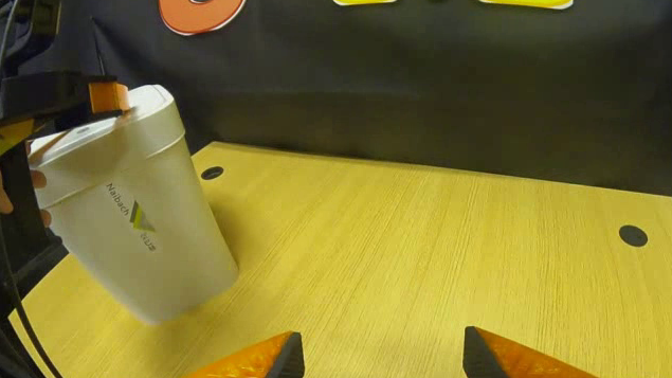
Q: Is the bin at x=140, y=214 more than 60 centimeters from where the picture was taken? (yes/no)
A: no
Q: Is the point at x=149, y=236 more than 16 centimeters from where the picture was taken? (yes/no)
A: yes
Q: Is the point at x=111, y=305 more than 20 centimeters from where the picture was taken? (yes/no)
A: yes
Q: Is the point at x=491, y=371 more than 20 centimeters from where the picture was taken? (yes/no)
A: no
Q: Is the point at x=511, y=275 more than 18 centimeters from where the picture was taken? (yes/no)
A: yes
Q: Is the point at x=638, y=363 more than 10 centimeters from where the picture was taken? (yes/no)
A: yes
